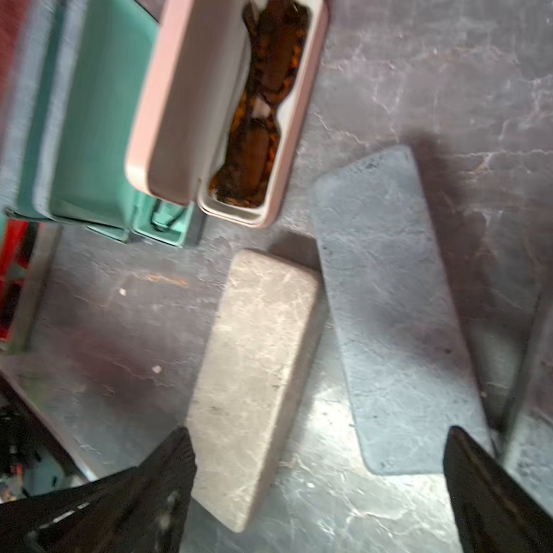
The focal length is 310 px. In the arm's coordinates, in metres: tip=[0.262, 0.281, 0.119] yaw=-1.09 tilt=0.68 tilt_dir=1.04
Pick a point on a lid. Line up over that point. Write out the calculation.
Lid: pixel (197, 73)
Going straight down, the gripper lands at: (375, 386)
Gap right in the image ≈ -0.103 m
Gap up in the image ≈ 0.175 m
Image right, in the arm's axes = (cos(yaw), sin(yaw)) = (cos(-1.09), sin(-1.09)) = (0.462, -0.887)
Image up, in the arm's axes = (-sin(yaw), cos(yaw)) = (0.887, 0.462)
Move = gap right × image right + gap up × image up = -0.103 × (0.462, -0.887) + 0.175 × (0.887, 0.462) = (0.108, 0.172) m
Target = tip + move = (0.262, 0.281) + (0.108, 0.172) = (0.370, 0.453) m
Length of the move = √(0.108² + 0.172²) = 0.203 m
Lined up to begin with (within 0.02 m)? 0.203 ≥ 0.02, so no
